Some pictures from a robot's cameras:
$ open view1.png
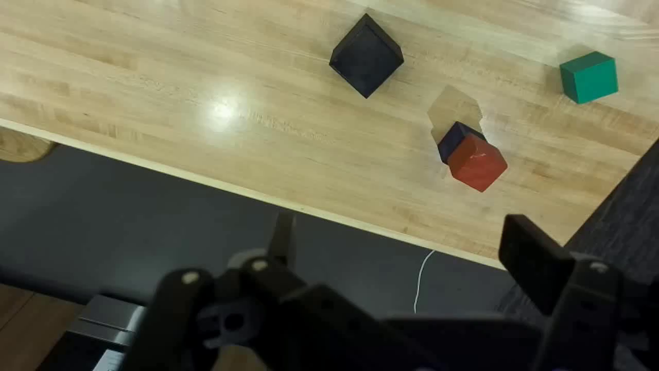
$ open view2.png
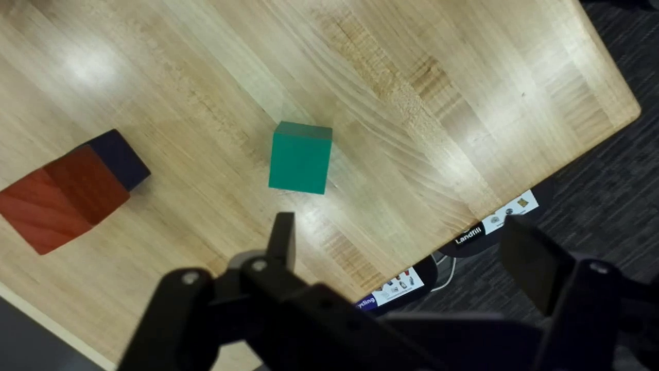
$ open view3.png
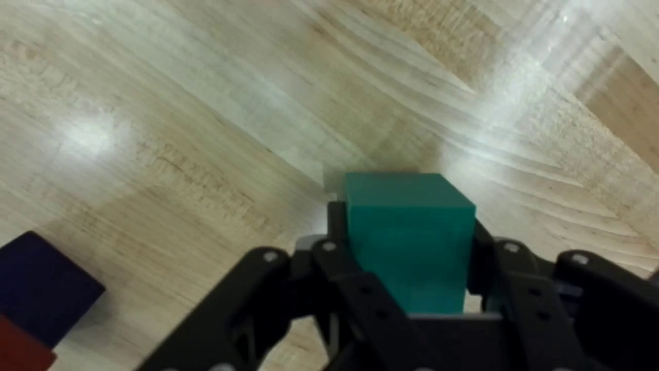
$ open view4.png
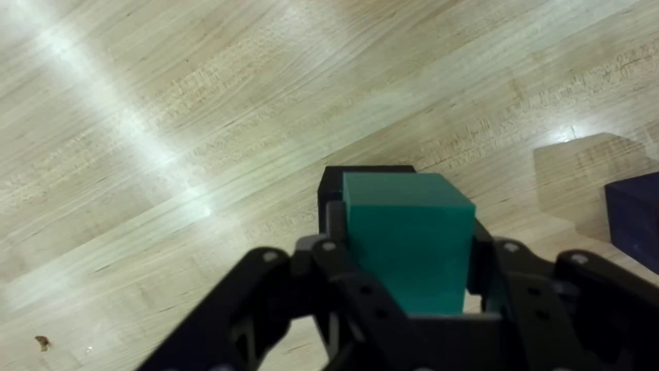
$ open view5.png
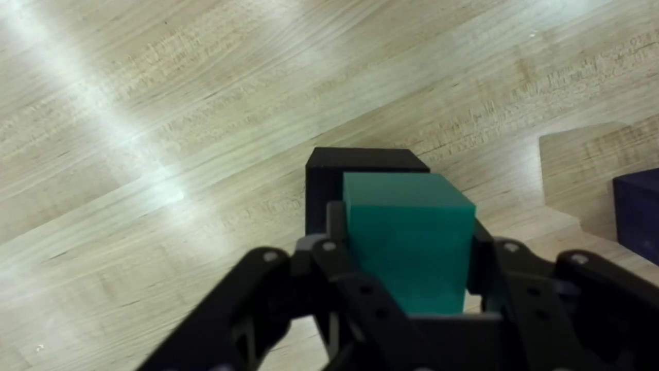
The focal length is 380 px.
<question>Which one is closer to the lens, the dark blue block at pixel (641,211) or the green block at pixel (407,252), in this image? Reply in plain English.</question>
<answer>The green block is the nearer one.</answer>
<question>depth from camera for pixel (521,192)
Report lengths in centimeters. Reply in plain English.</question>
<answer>It's about 26.5 cm away.</answer>
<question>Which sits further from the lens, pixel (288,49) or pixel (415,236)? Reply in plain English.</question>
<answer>That would be pixel (288,49).</answer>
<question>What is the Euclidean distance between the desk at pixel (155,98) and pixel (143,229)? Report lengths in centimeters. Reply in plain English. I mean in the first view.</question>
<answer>Roughly 165.3 cm.</answer>
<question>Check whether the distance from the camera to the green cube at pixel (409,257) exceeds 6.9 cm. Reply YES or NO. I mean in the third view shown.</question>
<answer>YES</answer>
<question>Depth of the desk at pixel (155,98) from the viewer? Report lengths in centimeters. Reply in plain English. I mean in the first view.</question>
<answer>I'd estimate 59.6 cm.</answer>
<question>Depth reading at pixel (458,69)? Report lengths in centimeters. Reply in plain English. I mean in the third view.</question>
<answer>Its depth is about 16.7 cm.</answer>
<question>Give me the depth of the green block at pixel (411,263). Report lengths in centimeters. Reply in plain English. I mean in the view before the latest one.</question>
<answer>Looks like 13.7 cm.</answer>
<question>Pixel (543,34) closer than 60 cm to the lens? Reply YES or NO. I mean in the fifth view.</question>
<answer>YES</answer>
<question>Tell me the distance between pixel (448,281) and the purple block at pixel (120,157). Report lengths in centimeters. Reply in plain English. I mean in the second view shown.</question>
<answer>Somewhere around 137.8 cm.</answer>
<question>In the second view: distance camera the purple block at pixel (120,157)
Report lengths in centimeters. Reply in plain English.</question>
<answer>I'd say 31.5 cm.</answer>
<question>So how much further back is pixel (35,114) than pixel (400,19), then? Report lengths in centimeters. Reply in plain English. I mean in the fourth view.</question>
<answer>Pixel (35,114) sits 4.2 cm further back.</answer>
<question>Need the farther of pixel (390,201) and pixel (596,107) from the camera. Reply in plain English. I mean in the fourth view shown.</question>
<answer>pixel (596,107)</answer>
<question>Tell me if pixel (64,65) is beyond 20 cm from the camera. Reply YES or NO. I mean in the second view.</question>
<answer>YES</answer>
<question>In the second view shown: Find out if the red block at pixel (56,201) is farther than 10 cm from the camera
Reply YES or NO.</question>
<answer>YES</answer>
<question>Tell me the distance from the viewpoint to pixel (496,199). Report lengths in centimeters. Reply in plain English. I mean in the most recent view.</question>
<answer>I'd estimate 26.8 cm.</answer>
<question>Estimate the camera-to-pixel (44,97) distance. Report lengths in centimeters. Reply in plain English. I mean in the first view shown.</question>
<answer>It's roughly 61.4 cm from the lens.</answer>
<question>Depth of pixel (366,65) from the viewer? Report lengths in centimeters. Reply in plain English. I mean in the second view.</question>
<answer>I'd estimate 29.8 cm.</answer>
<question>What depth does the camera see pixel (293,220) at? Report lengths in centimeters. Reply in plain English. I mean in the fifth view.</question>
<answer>About 28.1 cm from the camera.</answer>
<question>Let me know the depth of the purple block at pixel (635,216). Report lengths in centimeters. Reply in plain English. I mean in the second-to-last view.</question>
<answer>Its depth is about 24.6 cm.</answer>
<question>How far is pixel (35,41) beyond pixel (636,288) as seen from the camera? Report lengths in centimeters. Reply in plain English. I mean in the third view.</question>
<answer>Around 6.0 cm deeper.</answer>
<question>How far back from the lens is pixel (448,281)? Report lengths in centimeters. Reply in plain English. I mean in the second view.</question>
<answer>Maybe 147.3 cm.</answer>
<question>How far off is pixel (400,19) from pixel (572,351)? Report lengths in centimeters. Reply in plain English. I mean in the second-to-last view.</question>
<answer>My estimate is 23.5 cm.</answer>
